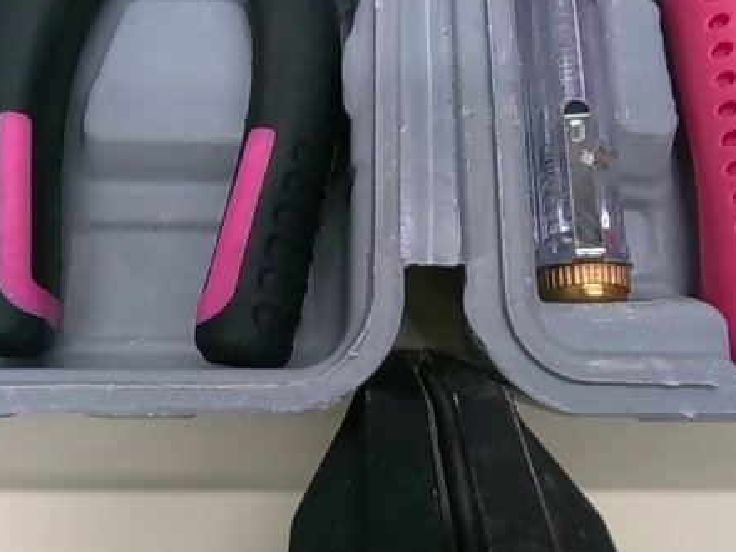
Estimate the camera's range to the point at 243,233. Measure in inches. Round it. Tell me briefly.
It's about 3 inches away.
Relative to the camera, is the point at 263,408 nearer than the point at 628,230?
yes
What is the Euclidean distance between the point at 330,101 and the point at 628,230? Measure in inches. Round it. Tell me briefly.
2 inches
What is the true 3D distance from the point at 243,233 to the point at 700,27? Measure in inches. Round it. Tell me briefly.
approx 3 inches
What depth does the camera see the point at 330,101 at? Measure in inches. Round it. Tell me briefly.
4 inches.
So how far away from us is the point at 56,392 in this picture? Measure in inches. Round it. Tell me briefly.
Close to 3 inches.
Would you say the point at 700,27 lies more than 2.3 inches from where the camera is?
yes
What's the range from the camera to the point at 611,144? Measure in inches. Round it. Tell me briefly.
Its depth is about 4 inches.
